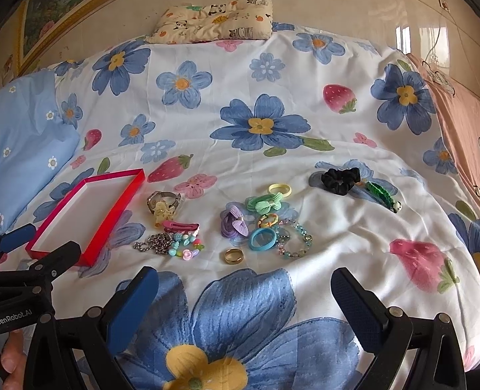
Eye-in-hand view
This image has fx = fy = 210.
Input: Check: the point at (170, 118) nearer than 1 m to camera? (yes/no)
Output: yes
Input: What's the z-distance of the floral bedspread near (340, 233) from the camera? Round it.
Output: 0.25 m
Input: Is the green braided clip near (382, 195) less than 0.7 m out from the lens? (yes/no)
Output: yes
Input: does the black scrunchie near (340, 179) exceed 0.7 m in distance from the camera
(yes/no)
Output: no
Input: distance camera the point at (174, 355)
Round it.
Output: 0.13 m
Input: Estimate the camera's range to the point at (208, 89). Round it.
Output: 0.59 m
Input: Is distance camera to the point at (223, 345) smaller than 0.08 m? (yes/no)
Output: no
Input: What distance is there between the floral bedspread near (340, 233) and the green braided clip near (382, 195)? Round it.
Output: 0.12 m
